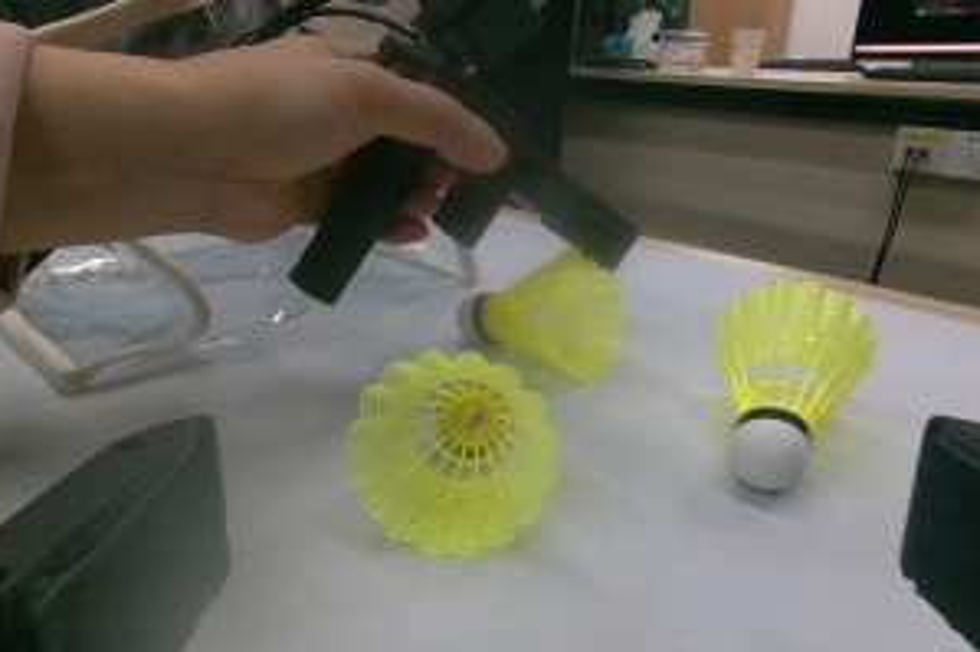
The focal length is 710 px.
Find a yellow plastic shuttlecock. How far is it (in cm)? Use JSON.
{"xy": [450, 434], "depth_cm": 26.0}
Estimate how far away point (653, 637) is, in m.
0.20
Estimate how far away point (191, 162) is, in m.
0.24
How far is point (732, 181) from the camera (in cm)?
167.7
